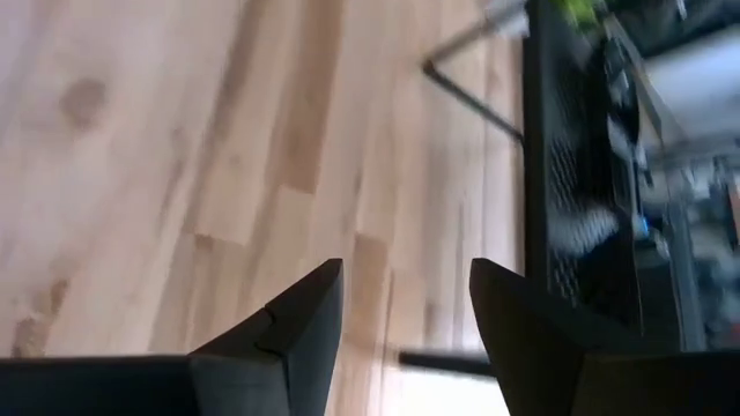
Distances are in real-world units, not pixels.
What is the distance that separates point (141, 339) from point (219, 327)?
42 millimetres

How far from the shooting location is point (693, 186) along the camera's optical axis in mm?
3247

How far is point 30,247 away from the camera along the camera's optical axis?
0.602ft

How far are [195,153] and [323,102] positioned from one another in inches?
4.61

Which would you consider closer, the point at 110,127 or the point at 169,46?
the point at 110,127

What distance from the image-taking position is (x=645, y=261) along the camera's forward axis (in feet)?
0.92

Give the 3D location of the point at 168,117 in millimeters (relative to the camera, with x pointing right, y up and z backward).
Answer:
(-132, 57, -235)

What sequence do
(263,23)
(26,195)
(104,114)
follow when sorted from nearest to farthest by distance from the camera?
(26,195)
(104,114)
(263,23)

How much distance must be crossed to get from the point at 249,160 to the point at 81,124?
0.10 m

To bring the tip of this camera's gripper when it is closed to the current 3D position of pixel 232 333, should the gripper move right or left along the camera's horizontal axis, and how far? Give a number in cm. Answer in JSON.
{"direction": "left", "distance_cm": 3.5}

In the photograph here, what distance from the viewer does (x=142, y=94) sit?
22.8 cm

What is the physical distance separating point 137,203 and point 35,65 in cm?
8.6

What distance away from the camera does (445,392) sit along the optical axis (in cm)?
35.6

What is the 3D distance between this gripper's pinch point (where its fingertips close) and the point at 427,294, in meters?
0.26

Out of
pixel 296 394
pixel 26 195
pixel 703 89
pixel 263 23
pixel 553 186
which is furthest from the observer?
pixel 703 89

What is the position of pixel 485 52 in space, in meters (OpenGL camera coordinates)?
(0.147, 0.213, -0.512)

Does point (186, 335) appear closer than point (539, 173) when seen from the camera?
Yes

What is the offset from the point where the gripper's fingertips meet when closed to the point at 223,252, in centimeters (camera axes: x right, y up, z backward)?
(-11.1, -1.0, -13.5)

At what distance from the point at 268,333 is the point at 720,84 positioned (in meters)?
5.05

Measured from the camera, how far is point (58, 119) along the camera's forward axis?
0.652ft

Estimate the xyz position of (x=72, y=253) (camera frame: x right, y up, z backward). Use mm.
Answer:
(-159, -24, -194)

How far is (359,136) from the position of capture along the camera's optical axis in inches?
13.32

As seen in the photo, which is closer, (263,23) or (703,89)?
(263,23)

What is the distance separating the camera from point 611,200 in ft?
0.88

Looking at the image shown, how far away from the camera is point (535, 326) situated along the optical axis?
71 mm

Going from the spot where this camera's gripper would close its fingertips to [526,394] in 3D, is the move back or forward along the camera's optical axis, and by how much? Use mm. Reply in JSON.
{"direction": "back", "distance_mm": 34}

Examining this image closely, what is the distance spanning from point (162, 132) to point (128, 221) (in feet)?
0.19
